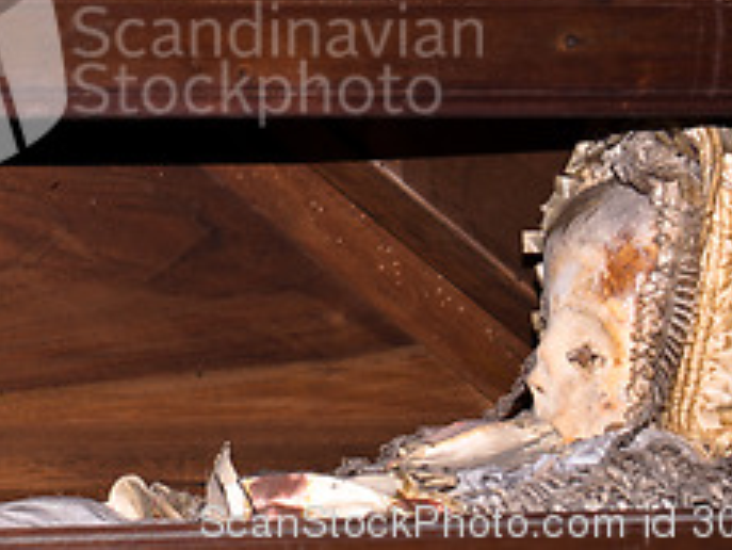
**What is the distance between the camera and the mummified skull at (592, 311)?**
183.3 cm.

